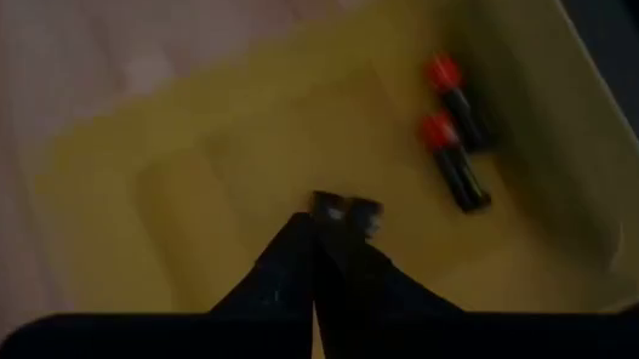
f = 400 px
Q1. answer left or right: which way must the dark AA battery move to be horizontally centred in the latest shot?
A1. left

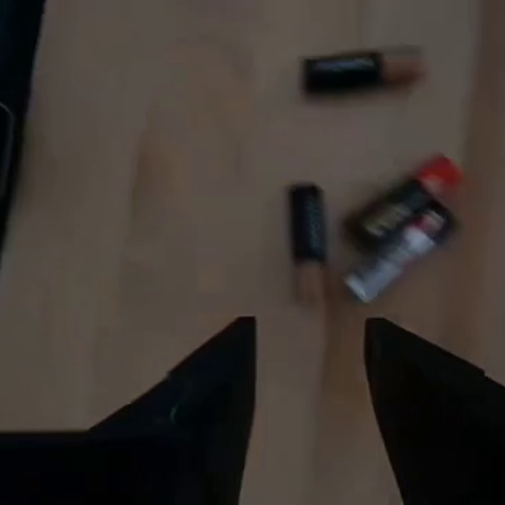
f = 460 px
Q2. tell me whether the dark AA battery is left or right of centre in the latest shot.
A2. right

